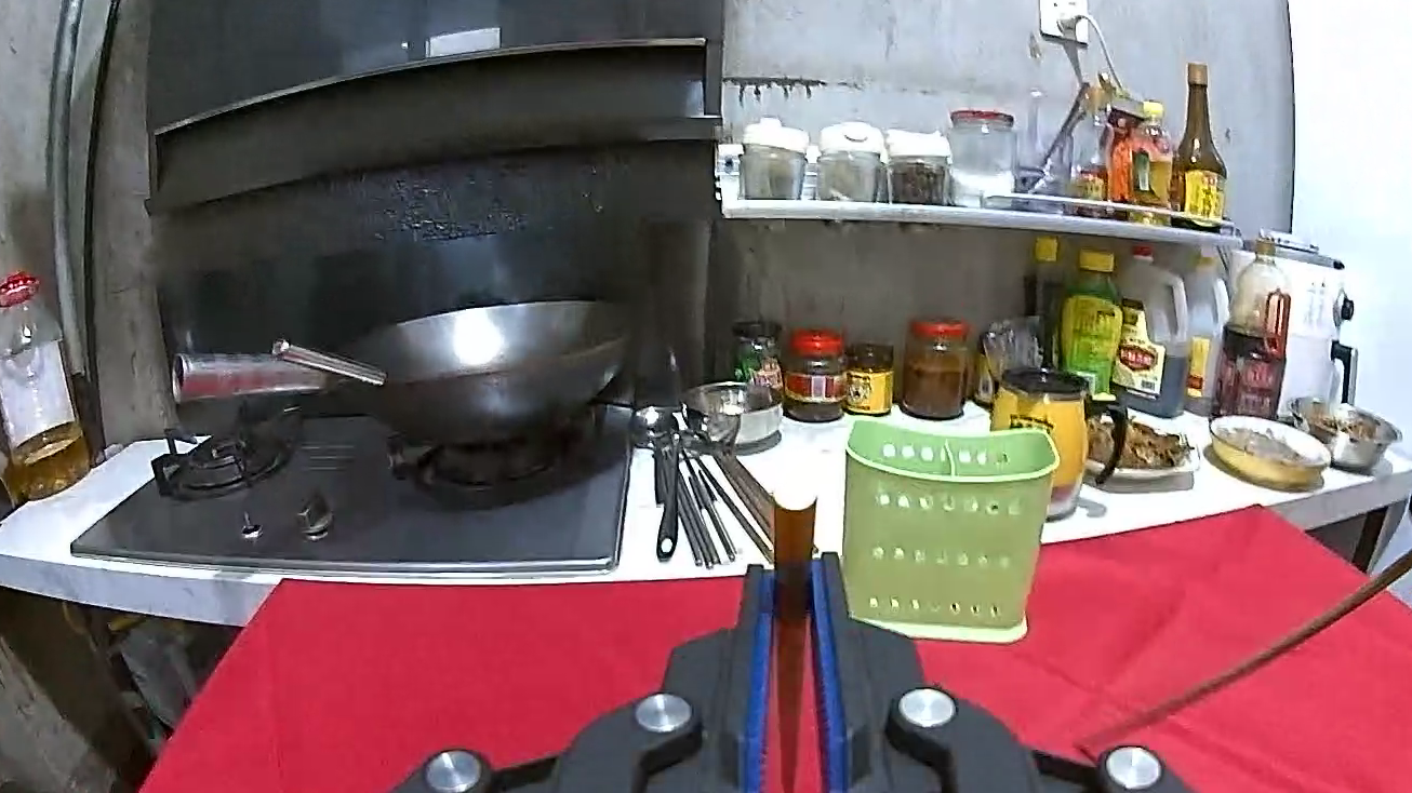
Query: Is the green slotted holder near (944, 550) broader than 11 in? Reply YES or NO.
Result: NO
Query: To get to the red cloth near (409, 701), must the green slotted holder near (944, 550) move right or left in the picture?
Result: left
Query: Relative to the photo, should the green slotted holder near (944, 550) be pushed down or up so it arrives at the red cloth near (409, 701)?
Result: down
